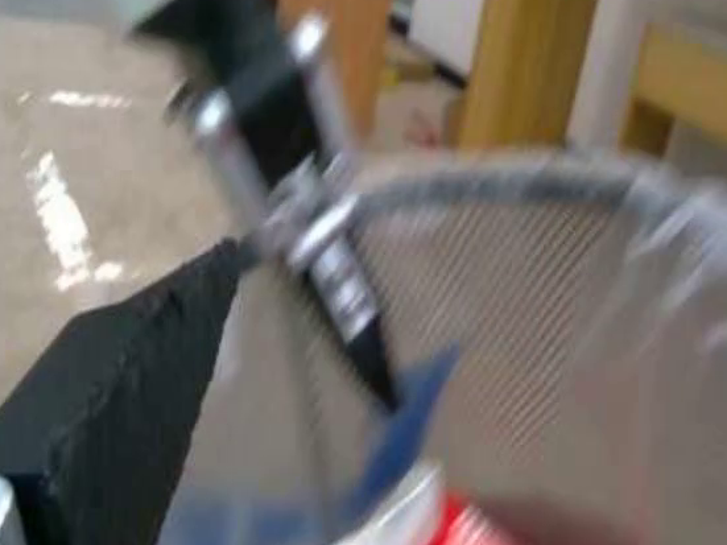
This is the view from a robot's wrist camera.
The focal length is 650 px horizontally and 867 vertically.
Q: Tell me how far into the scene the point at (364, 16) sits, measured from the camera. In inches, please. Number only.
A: 60.8
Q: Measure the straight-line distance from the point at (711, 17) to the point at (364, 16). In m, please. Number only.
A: 0.815
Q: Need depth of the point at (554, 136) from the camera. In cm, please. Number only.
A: 166.2
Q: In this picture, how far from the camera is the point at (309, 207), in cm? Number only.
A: 20.7
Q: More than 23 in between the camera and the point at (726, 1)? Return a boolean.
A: true
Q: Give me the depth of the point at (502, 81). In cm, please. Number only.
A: 149.4
